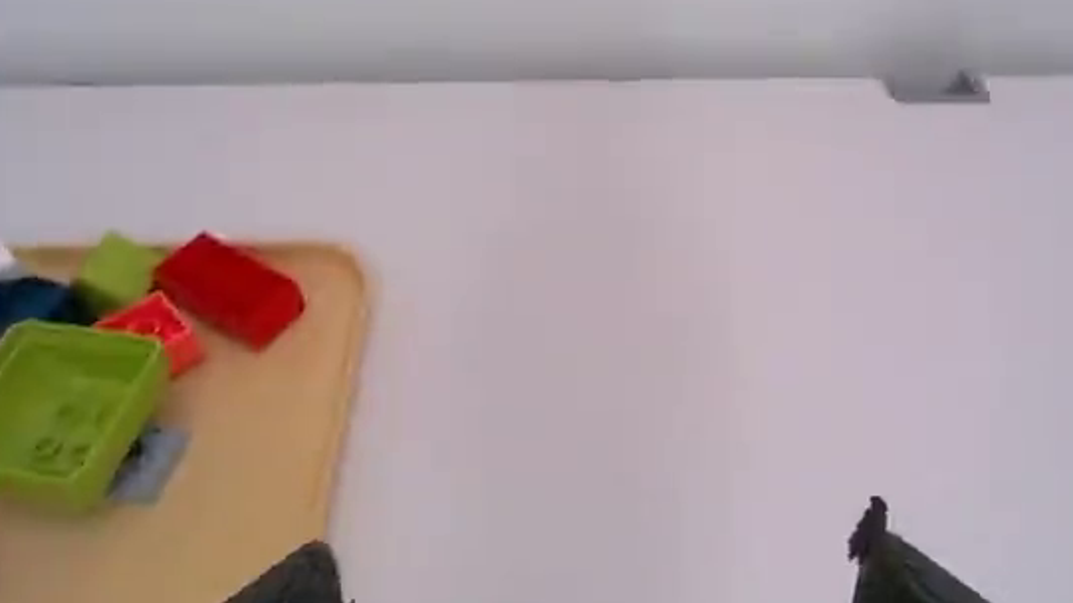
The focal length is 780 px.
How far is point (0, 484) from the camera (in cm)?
27.2
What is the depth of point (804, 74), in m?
0.551
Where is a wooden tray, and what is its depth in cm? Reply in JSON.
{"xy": [72, 598], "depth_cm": 28.1}
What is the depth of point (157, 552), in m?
0.293
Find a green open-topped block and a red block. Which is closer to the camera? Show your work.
Green open-topped block: at (46, 419), depth: about 29.4 cm
Red block: at (217, 280), depth: about 35.7 cm
Compare the depths: 29.4 < 35.7
Answer: green open-topped block
